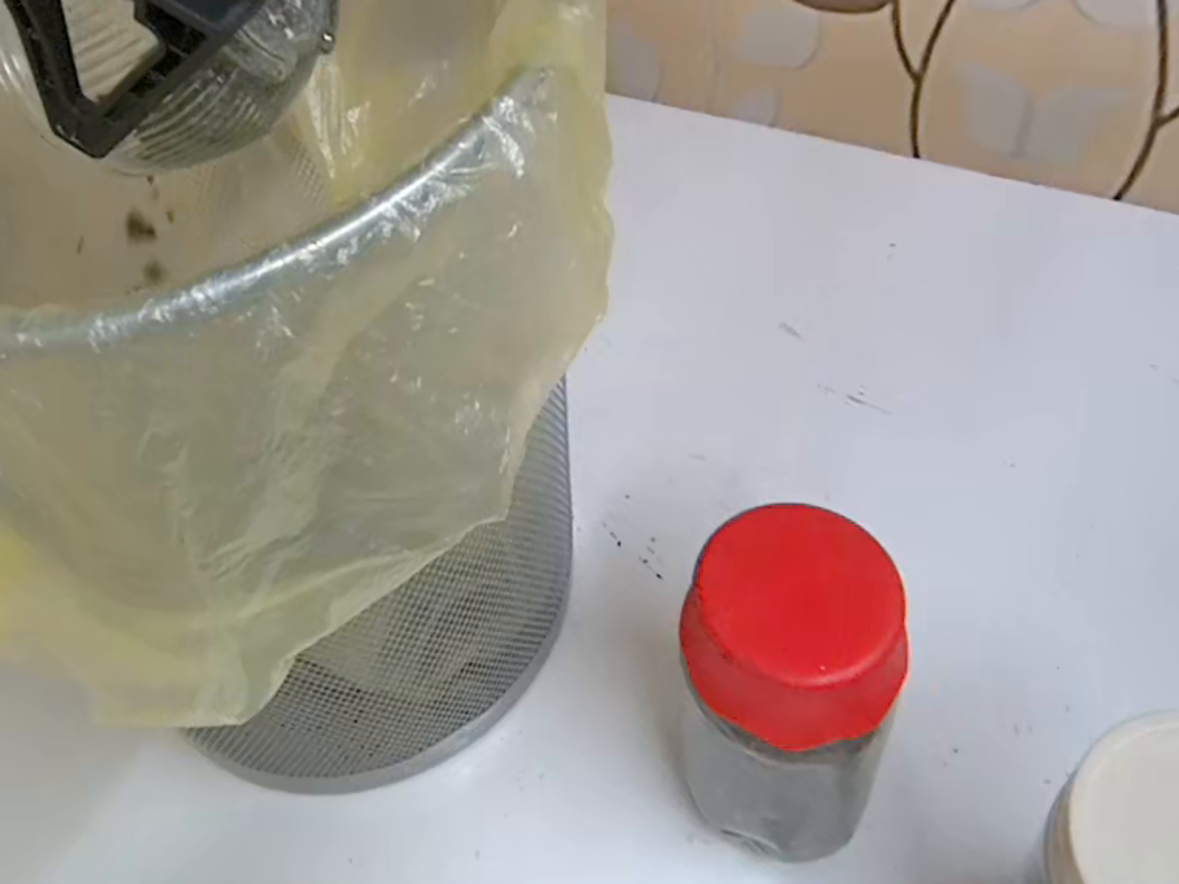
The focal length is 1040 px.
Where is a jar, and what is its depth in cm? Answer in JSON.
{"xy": [798, 594], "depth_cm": 32.2}
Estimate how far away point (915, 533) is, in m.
0.479
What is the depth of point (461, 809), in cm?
42.6
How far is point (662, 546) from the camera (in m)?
0.497
